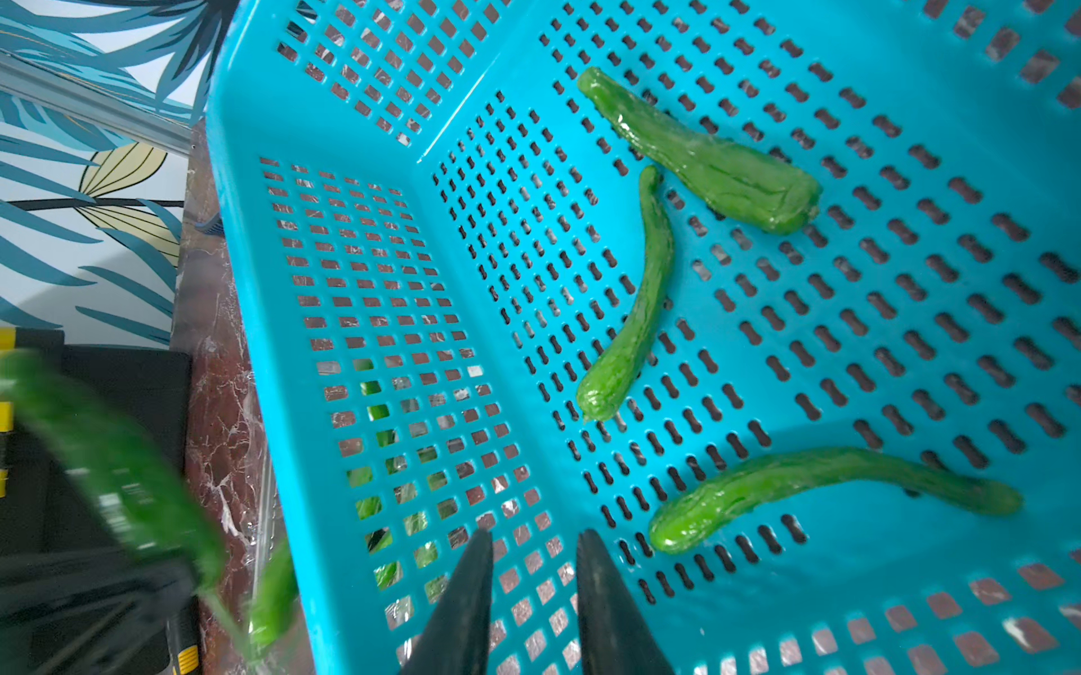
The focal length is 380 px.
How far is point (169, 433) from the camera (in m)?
0.44
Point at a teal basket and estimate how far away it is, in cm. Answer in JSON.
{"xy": [425, 176], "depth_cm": 25.2}
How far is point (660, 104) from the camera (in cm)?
17.3
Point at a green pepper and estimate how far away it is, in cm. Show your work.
Pixel: (745, 184)
Opposite edges: (598, 111), (813, 218)
Size in the image = √((813 − 598)² + (218 − 111)²) = 240 px
Actual size ≈ 9.0 cm
Distance from the camera = focal length × actual size ÷ size in the image = 380 × 9.0 ÷ 240 = 14.2 cm
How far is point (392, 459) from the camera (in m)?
0.15
